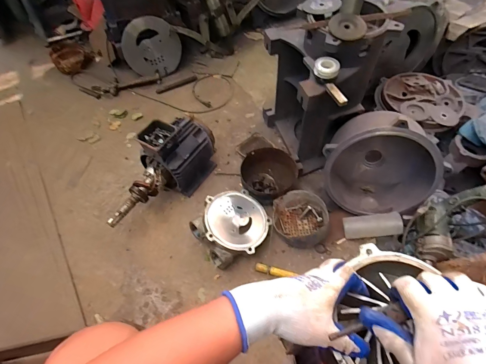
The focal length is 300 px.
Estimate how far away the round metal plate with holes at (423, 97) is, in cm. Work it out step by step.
Endpoints: (386, 80), (459, 120)
Physical span ≈ 30.3 cm
Span in pixels = √((459 - 386)² + (120 - 80)²) = 83 px
Depth = focal length × physical span / span in pixels = 300 × 30.3 / 83 = 109.5 cm
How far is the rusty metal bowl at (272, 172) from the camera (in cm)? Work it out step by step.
Endpoints: (240, 174), (298, 174)
Physical span ≈ 20.1 cm
Span in pixels = 298 - 240 = 58 px
Depth = focal length × physical span / span in pixels = 300 × 20.1 / 58 = 104.0 cm
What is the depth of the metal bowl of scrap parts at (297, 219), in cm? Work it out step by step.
Endpoints: (301, 189), (301, 248)
Physical span ≈ 18.6 cm
Span in pixels = 248 - 189 = 59 px
Depth = focal length × physical span / span in pixels = 300 × 18.6 / 59 = 94.6 cm
